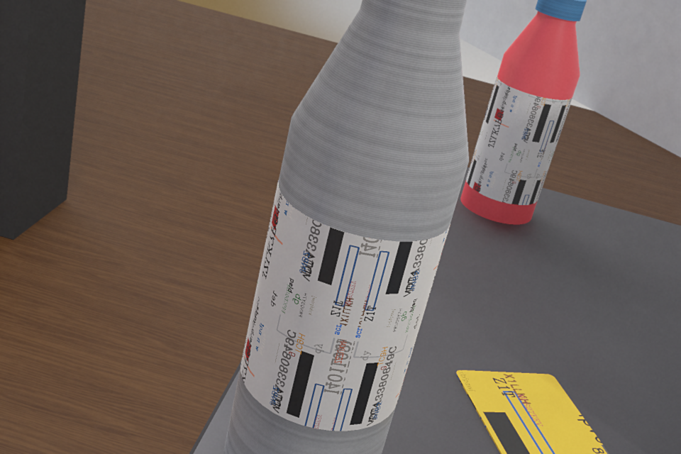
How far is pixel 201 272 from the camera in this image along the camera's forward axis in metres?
2.35

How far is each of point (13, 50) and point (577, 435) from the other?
1.94m

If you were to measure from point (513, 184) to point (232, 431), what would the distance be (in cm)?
33.2

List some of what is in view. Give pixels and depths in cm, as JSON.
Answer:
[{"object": "bottle", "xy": [526, 115], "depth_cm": 59.0}]

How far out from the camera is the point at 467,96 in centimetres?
447.7

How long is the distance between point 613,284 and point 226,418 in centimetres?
30.0

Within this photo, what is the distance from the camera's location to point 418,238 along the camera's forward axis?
0.29 metres

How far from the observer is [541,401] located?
1.412 feet

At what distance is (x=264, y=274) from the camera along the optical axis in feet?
1.01

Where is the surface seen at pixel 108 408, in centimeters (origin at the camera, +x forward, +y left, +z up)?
(178.2, 45.7, -35.9)

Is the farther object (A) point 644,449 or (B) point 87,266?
(B) point 87,266

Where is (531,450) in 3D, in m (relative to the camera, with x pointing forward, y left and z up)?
(0.394, -0.083, -0.097)

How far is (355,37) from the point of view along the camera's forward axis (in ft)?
0.90

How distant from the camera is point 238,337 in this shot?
6.921 ft

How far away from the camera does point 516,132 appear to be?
0.60m

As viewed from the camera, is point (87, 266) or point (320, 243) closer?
point (320, 243)

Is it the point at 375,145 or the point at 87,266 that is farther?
the point at 87,266

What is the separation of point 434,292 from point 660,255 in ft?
0.69
